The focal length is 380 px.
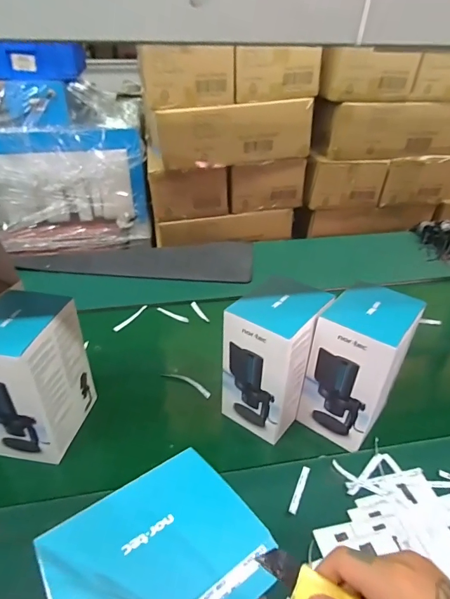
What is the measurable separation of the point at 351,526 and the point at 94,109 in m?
1.742

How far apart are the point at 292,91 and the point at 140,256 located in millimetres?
746

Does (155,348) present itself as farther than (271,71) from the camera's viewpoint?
No

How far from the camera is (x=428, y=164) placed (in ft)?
4.365

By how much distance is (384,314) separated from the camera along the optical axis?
22.74 inches

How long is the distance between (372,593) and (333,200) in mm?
1304

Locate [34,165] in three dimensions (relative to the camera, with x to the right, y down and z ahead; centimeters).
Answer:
(-75.3, -52.5, 151.7)

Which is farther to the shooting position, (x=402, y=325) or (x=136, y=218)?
(x=136, y=218)

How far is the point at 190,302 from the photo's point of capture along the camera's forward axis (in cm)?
100.6

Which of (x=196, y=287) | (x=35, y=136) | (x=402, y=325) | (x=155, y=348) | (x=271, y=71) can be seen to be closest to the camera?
(x=402, y=325)

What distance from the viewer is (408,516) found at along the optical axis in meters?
0.534

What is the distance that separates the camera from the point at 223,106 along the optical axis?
1.135 metres

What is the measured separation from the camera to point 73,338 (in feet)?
2.005

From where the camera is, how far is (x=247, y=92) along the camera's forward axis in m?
1.148

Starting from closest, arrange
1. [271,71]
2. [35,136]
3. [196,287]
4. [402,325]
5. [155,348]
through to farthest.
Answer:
[402,325], [155,348], [196,287], [271,71], [35,136]

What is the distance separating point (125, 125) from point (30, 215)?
0.546m

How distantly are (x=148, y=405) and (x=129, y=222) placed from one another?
1.036 m

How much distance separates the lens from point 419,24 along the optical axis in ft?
1.023

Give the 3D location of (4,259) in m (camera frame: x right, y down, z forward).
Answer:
(-0.385, -0.069, 0.661)

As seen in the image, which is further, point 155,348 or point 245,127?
point 245,127

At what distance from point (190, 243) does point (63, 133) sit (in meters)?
0.667

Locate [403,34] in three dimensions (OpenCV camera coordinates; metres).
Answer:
(0.138, -0.206, 0.313)

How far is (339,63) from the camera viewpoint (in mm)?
1115
